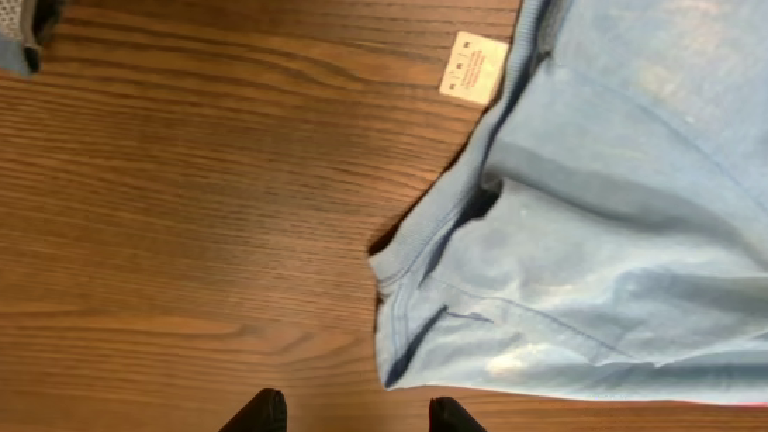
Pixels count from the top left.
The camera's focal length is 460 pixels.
Question: the small white tag seen at (476, 66), width
(A) 1.0in
(B) 0.4in
Answer: (A)

Question: How far away does the small white tag seen at (476, 66) sit from the point where this was shot?
(A) 15.3in
(B) 7.7in
Answer: (B)

